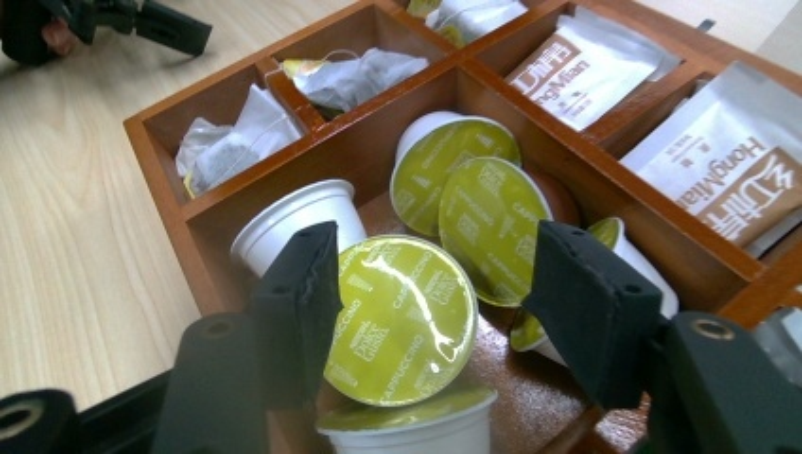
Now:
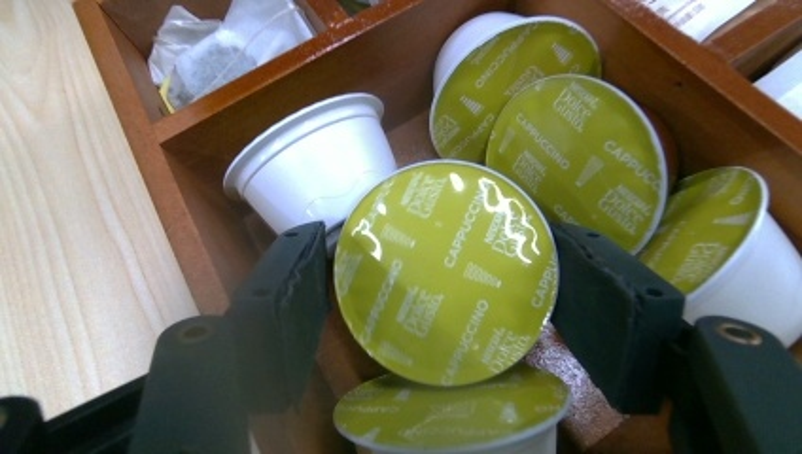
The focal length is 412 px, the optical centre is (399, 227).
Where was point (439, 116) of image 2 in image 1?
[398, 190]
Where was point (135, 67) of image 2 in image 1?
[166, 164]
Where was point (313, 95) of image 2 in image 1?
[300, 181]
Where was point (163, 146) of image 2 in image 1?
[188, 223]
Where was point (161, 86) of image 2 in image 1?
[185, 177]
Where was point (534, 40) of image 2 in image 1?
[462, 133]
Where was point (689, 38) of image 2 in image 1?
[570, 128]
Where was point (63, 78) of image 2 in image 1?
[102, 173]
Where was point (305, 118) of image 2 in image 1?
[293, 199]
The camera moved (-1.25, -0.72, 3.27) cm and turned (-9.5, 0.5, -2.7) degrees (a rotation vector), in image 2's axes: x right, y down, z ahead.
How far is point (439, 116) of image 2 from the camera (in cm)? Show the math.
Match in image 1: (398, 190)
Lens distortion: small
Corrected for the turn = (398, 190) rotated by (9.5, -0.5, 2.7) degrees = (398, 119)
Parallax in x = 398 - 439 = -41 px
Pixels from centre = 398 - 399 = -1 px
Depth = (focal length * move right - pixels from centre * move ahead) / parallax = (412 * (-1.25) - (-1) * 3.27) / (-41) = (-515 - (-3.27)) / (-41) = -511.73 / (-41) = 12.5 cm
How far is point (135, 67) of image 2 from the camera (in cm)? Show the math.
Match in image 1: (166, 164)
Lens distortion: small
Corrected for the turn = (166, 164) rotated by (9.5, -0.5, 2.7) degrees = (156, 79)
Parallax in x = 156 - 135 = 21 px
Pixels from centre = 156 - 399 = -243 px
Depth = (focal length * move right - pixels from centre * move ahead) / parallax = (412 * (-1.25) - (-243) * 3.27) / 21 = (-515 - (-794.61)) / 21 = 279.61 / 21 = 13.3 cm
